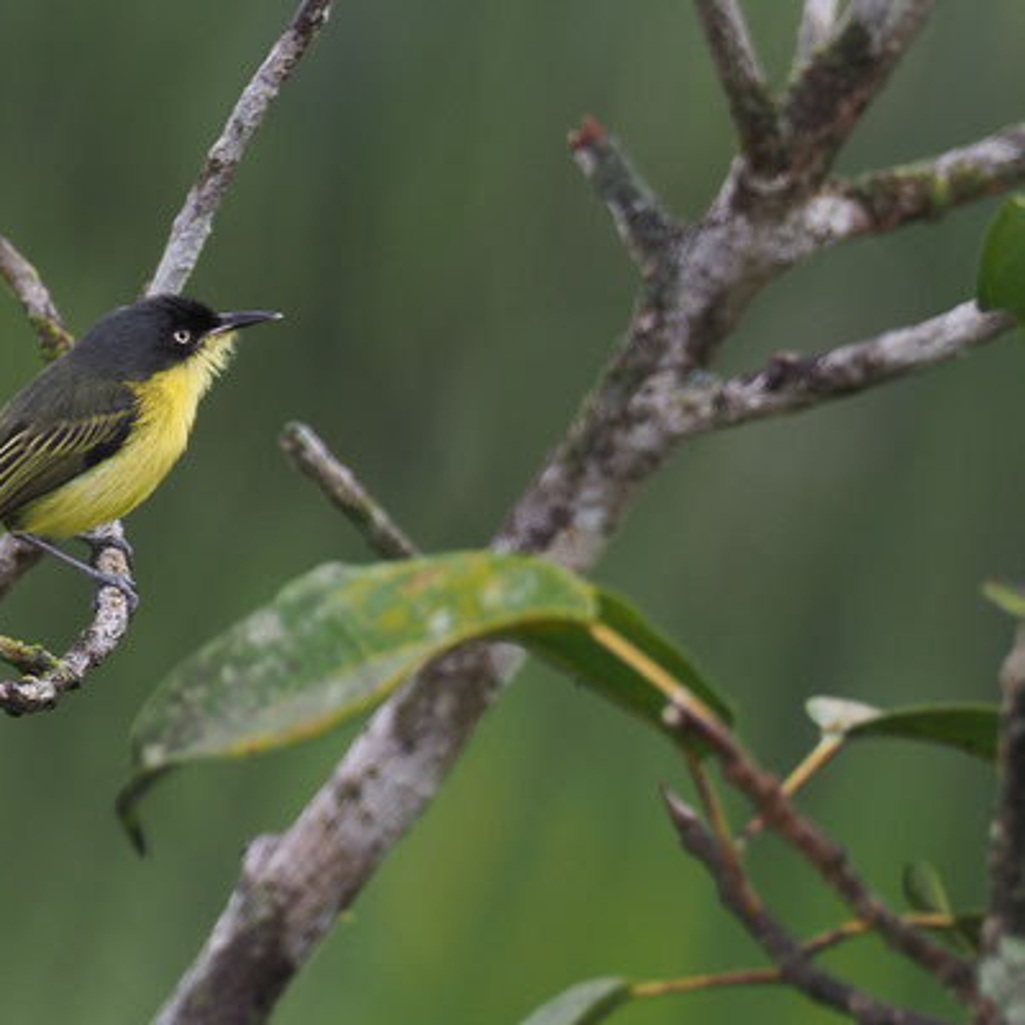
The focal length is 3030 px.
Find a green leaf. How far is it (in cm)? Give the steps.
Location: (383, 649)
Opposite edges: (142, 711), (634, 613)
Size in the image = √((634 − 142)² + (711 − 613)²) = 502 px
Physical size ≈ 9.0 cm
Distance = focal length × physical size / size in the image = 3030 × 9.0 / 502 = 54.3 cm
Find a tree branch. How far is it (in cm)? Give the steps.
Location: (828, 372)
Opposite edges: (664, 418), (1013, 319)
Size in the image = √((1013 − 664)² + (418 − 319)²) = 363 px
Physical size ≈ 7.4 cm
Distance = focal length × physical size / size in the image = 3030 × 7.4 / 363 = 61.8 cm
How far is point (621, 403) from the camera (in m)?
0.65
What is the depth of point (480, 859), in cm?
87.4
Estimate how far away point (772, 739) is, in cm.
89.2
